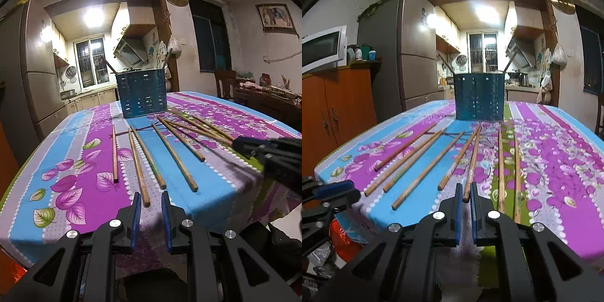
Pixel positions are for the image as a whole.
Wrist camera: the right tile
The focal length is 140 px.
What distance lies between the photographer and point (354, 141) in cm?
37.1

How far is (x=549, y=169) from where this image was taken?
17.8 centimetres

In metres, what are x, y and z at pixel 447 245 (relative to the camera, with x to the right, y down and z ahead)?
(-0.004, 0.051, 0.066)

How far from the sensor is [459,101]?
1.318 ft

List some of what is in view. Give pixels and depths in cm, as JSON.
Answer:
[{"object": "holder", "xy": [479, 97], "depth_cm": 37.1}]

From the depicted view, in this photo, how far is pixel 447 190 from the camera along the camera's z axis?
0.168 m

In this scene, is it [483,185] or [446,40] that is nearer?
[483,185]

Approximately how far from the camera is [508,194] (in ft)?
0.494

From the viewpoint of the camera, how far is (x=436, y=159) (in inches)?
8.98

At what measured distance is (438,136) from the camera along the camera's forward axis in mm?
320

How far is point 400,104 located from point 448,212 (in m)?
1.050

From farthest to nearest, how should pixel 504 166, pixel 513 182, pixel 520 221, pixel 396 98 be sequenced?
pixel 396 98
pixel 504 166
pixel 513 182
pixel 520 221

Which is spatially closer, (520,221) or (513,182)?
(520,221)

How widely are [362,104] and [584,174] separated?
1.161m

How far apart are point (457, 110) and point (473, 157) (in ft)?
0.795

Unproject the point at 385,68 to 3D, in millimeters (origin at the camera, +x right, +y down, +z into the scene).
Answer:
(-544, -635, 882)

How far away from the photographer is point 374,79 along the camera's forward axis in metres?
0.949

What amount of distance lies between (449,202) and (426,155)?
6.42 inches
